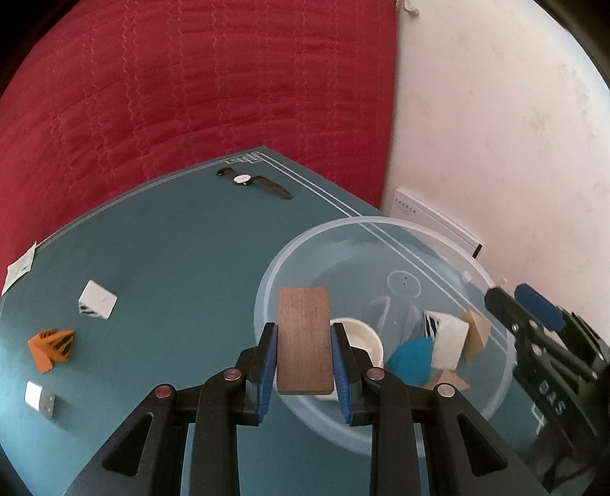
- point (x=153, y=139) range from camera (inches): 14.4
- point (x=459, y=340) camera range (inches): 6.0
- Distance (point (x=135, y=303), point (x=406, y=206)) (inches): 34.5
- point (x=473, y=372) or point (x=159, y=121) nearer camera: point (x=473, y=372)
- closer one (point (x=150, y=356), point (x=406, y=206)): point (x=150, y=356)
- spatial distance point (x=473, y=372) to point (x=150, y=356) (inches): 10.8
